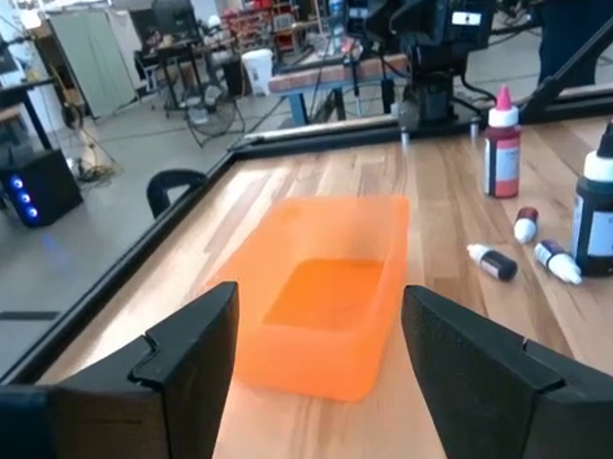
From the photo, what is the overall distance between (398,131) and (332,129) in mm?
152

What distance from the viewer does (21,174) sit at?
2.933 meters

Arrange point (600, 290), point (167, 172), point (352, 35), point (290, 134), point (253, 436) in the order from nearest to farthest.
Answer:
point (253, 436)
point (600, 290)
point (352, 35)
point (167, 172)
point (290, 134)

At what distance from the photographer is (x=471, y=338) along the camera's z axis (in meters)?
0.077

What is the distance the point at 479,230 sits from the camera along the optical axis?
1.406 feet

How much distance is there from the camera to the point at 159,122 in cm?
496.1

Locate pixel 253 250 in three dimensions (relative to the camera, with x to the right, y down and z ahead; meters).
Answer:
(-0.048, 0.018, 0.374)

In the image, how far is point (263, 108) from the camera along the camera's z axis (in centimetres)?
433.4

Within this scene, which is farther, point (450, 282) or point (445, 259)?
point (445, 259)

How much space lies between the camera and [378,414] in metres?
0.264

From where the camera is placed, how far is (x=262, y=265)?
1.260ft

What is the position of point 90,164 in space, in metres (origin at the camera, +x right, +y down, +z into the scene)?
(-1.952, -0.588, 3.723)

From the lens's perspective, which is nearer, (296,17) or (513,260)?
(513,260)

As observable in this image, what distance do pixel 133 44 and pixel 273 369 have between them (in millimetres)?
5150

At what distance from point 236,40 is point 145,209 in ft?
8.451

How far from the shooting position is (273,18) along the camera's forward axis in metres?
4.571

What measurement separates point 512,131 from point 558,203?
8.9 cm

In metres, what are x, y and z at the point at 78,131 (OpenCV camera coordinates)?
(-2.382, -1.021, 4.302)

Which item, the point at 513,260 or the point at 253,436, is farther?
the point at 513,260

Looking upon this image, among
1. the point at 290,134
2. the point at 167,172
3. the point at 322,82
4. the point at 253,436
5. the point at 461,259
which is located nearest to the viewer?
the point at 253,436

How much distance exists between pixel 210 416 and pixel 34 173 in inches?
140.80

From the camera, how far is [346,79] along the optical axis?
1.649 m
